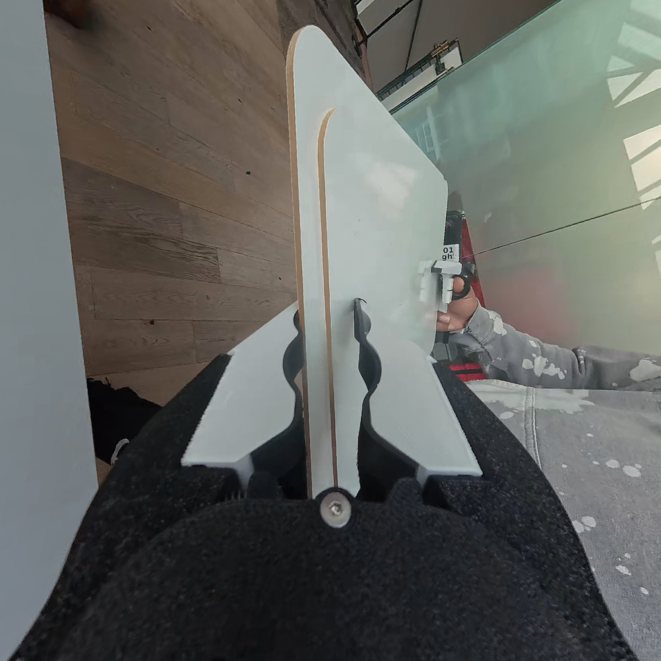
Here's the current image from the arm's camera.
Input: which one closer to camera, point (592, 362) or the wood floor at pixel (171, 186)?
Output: Point (592, 362)
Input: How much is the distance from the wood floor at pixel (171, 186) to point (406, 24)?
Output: 487.2 centimetres
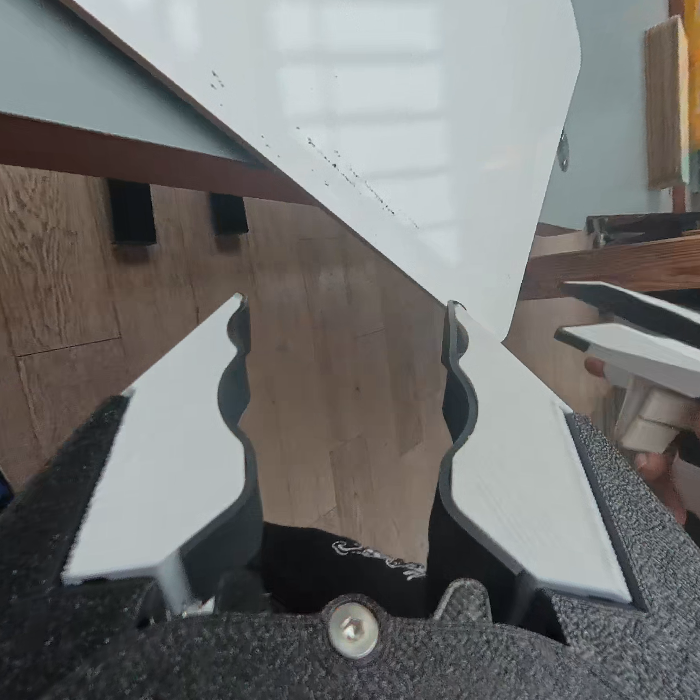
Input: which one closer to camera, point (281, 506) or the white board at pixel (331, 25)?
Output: The white board at pixel (331, 25)
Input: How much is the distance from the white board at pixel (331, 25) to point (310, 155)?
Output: 4.7 centimetres
